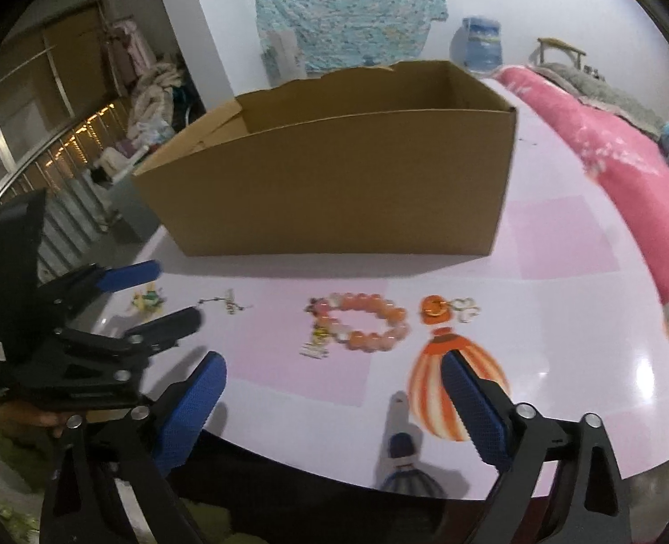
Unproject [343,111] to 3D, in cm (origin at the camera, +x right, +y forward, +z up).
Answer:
(1.2, 30.9, 20.7)

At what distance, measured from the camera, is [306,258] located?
22.1 centimetres

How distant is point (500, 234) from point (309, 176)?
15.4cm

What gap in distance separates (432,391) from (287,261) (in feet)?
0.49

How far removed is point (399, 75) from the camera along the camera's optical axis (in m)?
0.26

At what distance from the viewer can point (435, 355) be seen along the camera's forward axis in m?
0.15

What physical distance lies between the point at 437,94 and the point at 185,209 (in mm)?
303

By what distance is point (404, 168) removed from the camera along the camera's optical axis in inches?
5.60

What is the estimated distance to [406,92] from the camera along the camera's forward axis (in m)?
0.27

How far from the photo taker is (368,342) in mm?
162

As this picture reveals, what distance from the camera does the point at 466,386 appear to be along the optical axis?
83mm

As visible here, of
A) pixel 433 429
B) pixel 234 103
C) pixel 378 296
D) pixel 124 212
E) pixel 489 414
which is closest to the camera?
pixel 489 414

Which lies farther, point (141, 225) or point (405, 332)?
point (141, 225)

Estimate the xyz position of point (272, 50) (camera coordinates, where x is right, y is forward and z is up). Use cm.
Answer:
(-43.7, 142.1, 156.9)

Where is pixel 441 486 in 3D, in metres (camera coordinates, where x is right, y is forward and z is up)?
(0.054, 0.099, -0.108)

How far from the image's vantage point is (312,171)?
0.16m

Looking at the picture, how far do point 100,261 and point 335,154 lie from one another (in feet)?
6.67

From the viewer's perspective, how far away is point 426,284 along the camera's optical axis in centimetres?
17.9

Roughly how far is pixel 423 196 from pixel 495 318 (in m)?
0.09

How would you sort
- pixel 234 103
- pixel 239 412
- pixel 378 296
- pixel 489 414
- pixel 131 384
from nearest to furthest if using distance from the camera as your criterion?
pixel 489 414
pixel 131 384
pixel 239 412
pixel 378 296
pixel 234 103

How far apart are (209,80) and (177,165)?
68.23 inches

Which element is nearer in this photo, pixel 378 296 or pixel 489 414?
pixel 489 414
